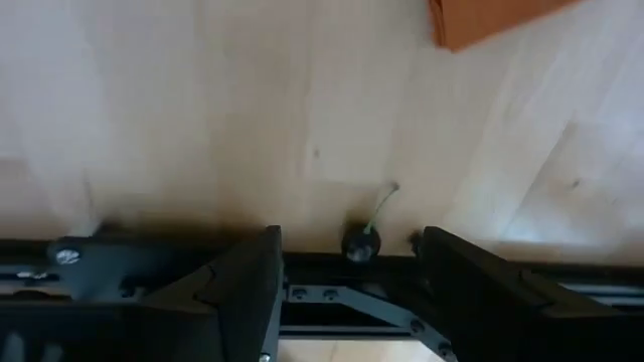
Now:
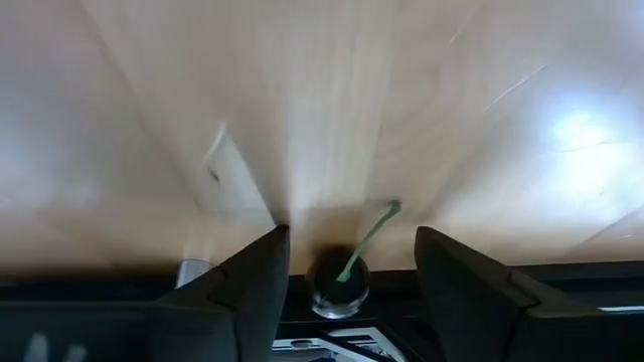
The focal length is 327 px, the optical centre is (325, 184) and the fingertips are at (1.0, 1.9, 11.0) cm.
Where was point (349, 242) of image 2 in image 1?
[368, 212]
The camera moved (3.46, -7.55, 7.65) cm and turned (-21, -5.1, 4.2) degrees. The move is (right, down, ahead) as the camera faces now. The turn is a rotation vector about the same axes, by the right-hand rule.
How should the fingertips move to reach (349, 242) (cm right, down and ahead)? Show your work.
In image 1: (368, 212)
Lens distortion: small
With the camera's turn undone = (368, 212) rotated by (21, 5.1, -4.2) degrees = (398, 84)
Disparity in y = 84 - 242 = -158 px
Pixels from centre = 84 - 184 = -100 px
Depth = (focal length * move down - pixels from centre * move ahead) / disparity = (327 * (-7.55) - (-100) * 7.65) / (-158) = (-2468.85 - (-765)) / (-158) = -1703.85 / (-158) = 10.8 cm
Right of the camera = (x - centre x) * depth / focal length = (349 - 325) * 10.8 / 327 = 0.8 cm
Down from the camera = (y - centre y) * depth / focal length = (242 - 184) * 10.8 / 327 = 1.9 cm
From the fingertips = (right, down, depth) - fingertips = (0.8, 1.9, 10.8) - (1.0, 1.9, 11.0) = (-0.2, 0.0, -0.2) cm
Is that point where the fingertips would close? yes
